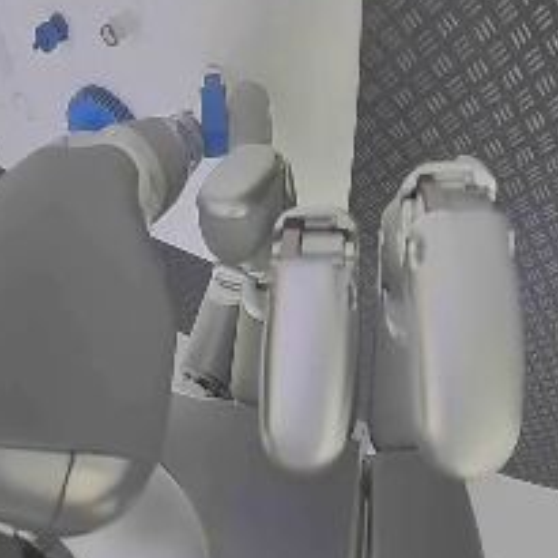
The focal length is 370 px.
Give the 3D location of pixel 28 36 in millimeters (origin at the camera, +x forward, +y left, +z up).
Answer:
(161, 144, 114)

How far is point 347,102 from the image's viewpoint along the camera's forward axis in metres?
0.130

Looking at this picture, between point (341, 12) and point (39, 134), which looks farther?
point (39, 134)

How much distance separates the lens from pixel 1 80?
0.197 meters

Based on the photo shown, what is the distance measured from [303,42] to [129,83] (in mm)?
96

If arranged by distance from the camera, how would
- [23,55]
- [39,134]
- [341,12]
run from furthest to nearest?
[39,134]
[23,55]
[341,12]

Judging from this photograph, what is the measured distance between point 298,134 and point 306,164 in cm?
1.2

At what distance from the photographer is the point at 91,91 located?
0.561 feet

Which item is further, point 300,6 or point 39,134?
point 39,134

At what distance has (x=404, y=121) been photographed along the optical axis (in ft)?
0.437

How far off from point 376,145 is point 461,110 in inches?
1.37

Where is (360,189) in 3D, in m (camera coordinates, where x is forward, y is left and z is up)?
(0.160, -0.036, 0.030)

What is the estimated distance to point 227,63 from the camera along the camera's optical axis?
0.136 metres

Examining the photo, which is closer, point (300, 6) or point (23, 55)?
point (300, 6)

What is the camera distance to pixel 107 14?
135mm

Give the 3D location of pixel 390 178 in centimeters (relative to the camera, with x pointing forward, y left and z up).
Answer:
(15.1, -4.7, 3.1)

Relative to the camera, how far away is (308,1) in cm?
10.9

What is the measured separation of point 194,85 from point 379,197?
90 millimetres

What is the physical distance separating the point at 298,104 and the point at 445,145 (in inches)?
2.28

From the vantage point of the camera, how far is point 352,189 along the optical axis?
0.162m

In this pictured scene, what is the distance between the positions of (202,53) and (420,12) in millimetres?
85

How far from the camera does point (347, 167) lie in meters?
0.150

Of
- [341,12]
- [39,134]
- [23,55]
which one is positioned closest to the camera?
[341,12]
